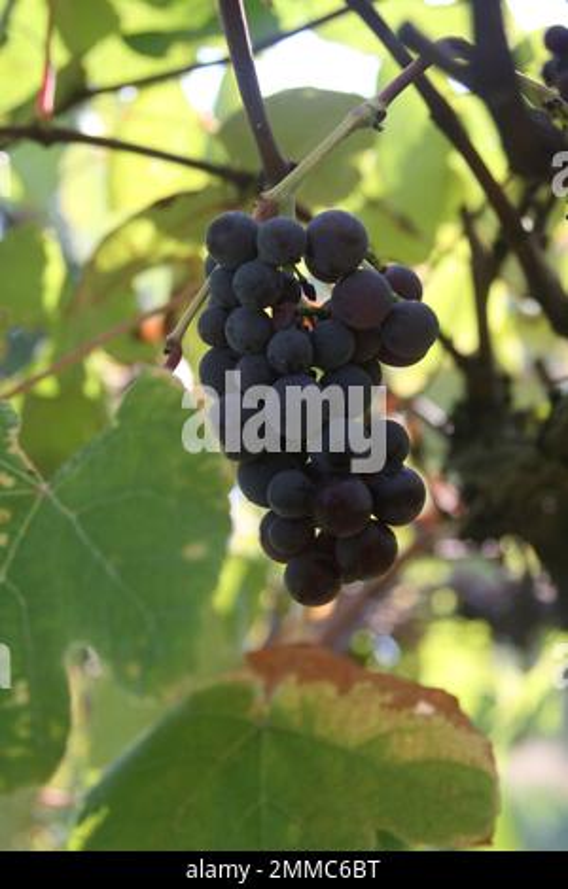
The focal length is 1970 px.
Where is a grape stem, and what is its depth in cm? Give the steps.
Position in the image: (347, 129)
Edges: (262, 201), (443, 42)
Span in the image = √((443 - 262)² + (201 - 42)²) = 241 px
Actual span ≈ 5.5 cm
Distance = focal length · actual span / span in the image = 1970 · 5.5 / 241 = 45.0 cm
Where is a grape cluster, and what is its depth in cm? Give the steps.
Position in the image: (320, 358)
Edges: (286, 218), (336, 592)
Span in the image = √((336 - 286)² + (592 - 218)²) = 377 px
Actual span ≈ 8.5 cm
Distance = focal length · actual span / span in the image = 1970 · 8.5 / 377 = 44.4 cm
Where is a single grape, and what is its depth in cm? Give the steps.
Position in the image: (336, 244)
Edges: (322, 280), (345, 212)
Span in the image = √((345 - 322)² + (280 - 212)²) = 72 px
Actual span ≈ 1.6 cm
Distance = focal length · actual span / span in the image = 1970 · 1.6 / 72 = 43.8 cm
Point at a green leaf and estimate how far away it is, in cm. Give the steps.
Position in the image: (301, 766)
Edges: (93, 789), (487, 751)
Span in the image = √((487 - 93)² + (789 - 751)²) = 396 px
Actual span ≈ 11.9 cm
Distance = focal length · actual span / span in the image = 1970 · 11.9 / 396 = 59.2 cm
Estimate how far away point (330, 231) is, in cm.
43.3
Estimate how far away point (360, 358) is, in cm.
45.1
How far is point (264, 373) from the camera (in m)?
0.44
